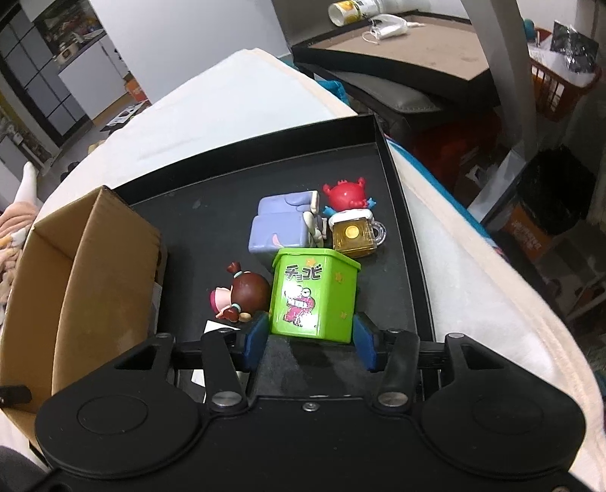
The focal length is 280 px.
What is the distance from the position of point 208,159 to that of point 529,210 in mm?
578

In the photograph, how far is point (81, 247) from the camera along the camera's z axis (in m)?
0.143

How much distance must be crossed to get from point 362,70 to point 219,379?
0.449m

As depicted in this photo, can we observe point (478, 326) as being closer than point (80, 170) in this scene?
Yes

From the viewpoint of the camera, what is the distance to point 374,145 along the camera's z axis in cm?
25.8

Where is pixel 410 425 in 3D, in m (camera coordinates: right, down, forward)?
(0.020, 0.036, 0.048)

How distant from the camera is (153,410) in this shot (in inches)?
1.85

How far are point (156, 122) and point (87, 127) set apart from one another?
276.0cm

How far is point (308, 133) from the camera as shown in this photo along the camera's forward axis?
0.828 feet

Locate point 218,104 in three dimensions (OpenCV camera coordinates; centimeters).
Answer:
(-15.2, -23.8, 39.6)

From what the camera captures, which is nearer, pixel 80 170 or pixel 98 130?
pixel 80 170

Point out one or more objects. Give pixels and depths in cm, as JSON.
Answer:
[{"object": "green cartoon box", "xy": [316, 295], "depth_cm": 13.8}]

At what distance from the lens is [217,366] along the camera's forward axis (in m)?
0.071

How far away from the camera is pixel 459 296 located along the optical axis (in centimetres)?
17.4

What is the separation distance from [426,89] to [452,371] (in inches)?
14.43

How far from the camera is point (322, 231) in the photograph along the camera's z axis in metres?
0.202

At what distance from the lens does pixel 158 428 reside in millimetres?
42

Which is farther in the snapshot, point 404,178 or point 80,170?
point 80,170
